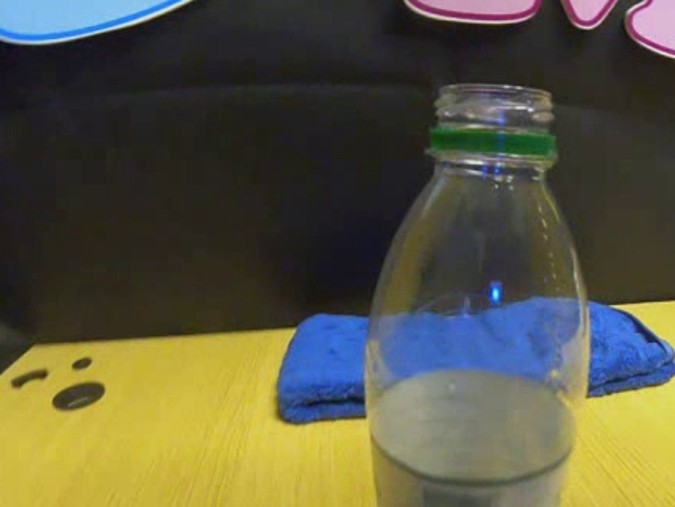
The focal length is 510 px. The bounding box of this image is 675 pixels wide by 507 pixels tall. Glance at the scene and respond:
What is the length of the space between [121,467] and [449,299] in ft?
0.964

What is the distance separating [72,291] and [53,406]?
12.7cm

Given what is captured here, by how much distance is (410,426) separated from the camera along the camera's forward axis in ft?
0.366

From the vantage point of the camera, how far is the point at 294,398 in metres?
0.334

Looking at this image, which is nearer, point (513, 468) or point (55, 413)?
point (513, 468)

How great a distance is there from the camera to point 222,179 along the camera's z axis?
0.415m

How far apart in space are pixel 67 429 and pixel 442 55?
1.468 feet

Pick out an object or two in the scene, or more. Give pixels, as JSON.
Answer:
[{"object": "clear water bottle", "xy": [469, 387]}]

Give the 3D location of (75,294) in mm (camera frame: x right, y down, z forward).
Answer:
(-265, 33, 450)

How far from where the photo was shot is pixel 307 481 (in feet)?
0.888

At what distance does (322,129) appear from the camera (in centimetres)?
40.2

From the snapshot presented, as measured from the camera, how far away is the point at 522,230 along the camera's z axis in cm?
10.4

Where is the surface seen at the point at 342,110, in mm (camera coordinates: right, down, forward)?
(-1, -132, 397)

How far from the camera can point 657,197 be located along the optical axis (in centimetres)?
43.3

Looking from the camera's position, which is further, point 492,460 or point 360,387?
point 360,387

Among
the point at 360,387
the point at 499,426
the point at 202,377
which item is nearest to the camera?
the point at 499,426

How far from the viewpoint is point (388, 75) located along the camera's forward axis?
0.385 metres
